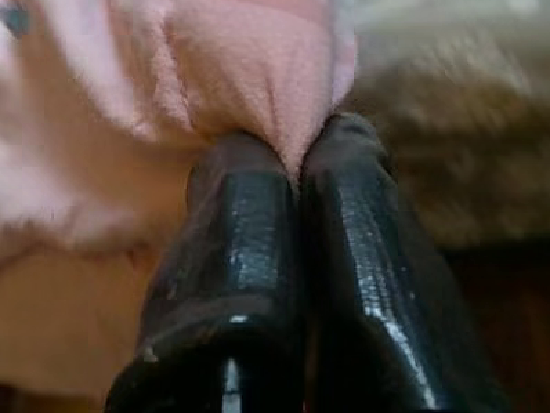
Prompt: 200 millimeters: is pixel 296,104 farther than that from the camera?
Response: No

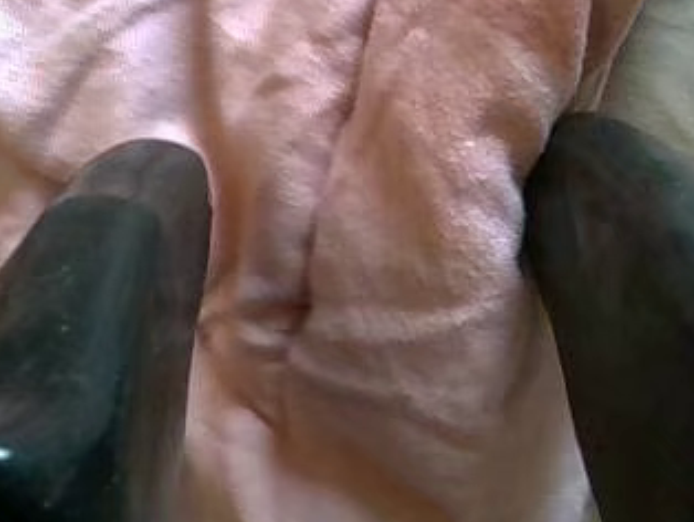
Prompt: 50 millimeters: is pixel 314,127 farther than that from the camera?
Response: Yes

